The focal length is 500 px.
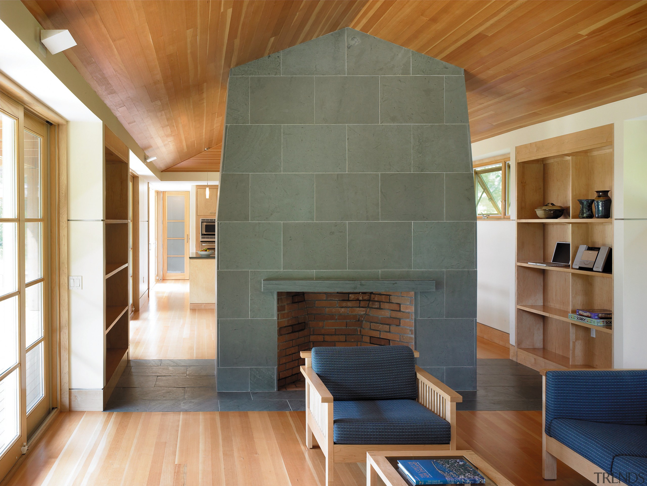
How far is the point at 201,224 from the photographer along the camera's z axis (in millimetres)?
11375

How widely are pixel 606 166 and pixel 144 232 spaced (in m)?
7.86

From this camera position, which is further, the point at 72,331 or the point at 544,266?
the point at 544,266

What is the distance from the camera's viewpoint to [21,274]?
306 centimetres

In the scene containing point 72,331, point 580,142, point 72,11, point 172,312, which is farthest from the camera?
point 172,312

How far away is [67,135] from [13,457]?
89.6 inches

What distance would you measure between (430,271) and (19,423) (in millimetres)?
3262

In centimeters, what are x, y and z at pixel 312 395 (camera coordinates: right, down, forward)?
(-7, 96, 320)

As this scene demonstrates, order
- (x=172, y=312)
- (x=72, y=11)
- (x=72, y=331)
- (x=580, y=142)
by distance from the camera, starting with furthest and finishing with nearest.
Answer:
(x=172, y=312)
(x=580, y=142)
(x=72, y=331)
(x=72, y=11)

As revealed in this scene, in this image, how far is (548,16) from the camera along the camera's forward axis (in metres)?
3.33

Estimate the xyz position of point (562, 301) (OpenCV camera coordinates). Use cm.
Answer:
(255, 63, 540)

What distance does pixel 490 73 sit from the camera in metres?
4.39

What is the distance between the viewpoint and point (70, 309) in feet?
12.9

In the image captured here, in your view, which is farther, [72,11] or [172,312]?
[172,312]

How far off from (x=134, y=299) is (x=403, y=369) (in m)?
6.33

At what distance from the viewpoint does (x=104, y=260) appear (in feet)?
13.1

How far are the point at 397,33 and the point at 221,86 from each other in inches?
70.0

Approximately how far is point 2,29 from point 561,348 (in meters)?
5.45

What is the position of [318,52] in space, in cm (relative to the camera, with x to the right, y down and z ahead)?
(-4, -169, 446)

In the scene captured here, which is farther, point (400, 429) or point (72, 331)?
point (72, 331)

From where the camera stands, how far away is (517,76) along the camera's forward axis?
4.26 metres

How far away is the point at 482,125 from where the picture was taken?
230 inches

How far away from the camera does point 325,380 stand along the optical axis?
3166 millimetres
